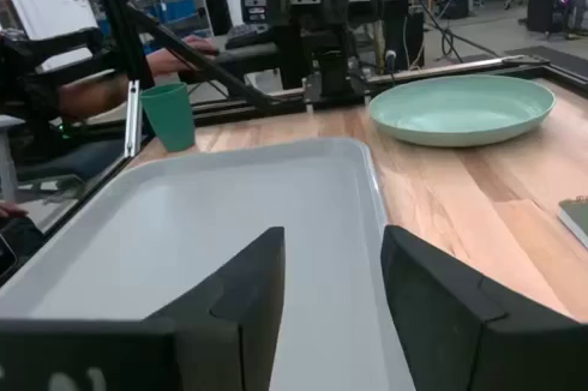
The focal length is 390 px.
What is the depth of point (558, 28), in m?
4.18
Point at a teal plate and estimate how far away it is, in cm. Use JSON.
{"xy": [475, 109], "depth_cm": 60.6}
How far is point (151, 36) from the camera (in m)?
0.73
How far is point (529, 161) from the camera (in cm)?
44.7
